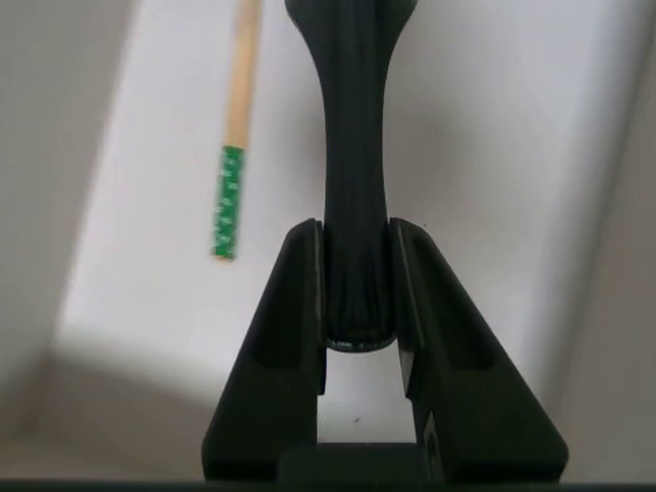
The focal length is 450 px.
Question: I want to know how far pixel x=66, y=298 is from the camera. Measure in centimeters. A rough figure will do.
Answer: 31 centimeters

Question: Guess how far pixel x=433, y=51 is from the lens. Measure in centimeters. A rough figure will do.
Answer: 29 centimeters

Question: What is the depth value of pixel x=205, y=198 in centimeters? A rough figure will do.
Answer: 30 centimeters

Question: What's the camera's distance to pixel x=209, y=245 in centimeters? A rough figure will do.
Answer: 30 centimeters

Question: How far away from the viewer does pixel x=435, y=108 sit in centimeters? A rough figure will do.
Answer: 29 centimeters

Question: Does pixel x=192, y=431 sit beyond the 46 centimeters mark from the camera?
Answer: no

